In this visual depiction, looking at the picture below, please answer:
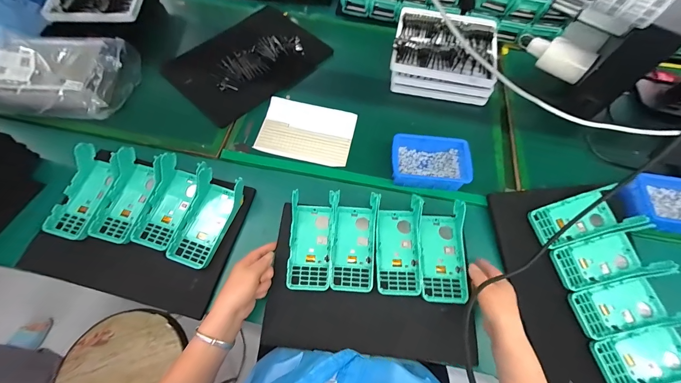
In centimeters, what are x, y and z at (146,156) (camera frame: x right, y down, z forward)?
(-41.1, -7.5, 60.8)

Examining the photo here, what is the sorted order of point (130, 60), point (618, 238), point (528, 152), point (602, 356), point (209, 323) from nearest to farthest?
point (209, 323)
point (602, 356)
point (618, 238)
point (130, 60)
point (528, 152)

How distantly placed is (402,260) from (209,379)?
1.135 feet

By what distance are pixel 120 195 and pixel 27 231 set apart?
8.20 inches

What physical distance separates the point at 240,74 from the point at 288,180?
294 millimetres

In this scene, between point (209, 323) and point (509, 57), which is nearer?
point (209, 323)

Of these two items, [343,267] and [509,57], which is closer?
[343,267]

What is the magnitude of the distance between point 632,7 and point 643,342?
1.734ft

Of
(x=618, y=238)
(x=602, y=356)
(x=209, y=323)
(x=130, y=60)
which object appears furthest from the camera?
(x=130, y=60)

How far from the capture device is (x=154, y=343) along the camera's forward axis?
0.687 meters

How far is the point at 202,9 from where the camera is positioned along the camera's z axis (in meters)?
0.757

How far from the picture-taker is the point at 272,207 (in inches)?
22.71

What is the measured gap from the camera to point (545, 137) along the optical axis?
27.18 inches

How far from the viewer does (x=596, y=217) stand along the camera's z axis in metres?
0.543

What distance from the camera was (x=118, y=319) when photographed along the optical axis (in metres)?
0.721

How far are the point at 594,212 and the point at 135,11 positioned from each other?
1.093 m

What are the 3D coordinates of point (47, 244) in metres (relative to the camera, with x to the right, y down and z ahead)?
(-0.524, 0.094, 0.512)

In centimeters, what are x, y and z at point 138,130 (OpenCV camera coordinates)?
(-52.9, -16.0, 74.8)

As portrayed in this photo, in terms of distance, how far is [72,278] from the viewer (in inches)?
20.77

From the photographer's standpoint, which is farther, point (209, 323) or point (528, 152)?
point (528, 152)

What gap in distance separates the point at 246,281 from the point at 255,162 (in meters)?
0.254

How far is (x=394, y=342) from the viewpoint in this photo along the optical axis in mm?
504

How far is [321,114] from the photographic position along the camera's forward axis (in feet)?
2.293
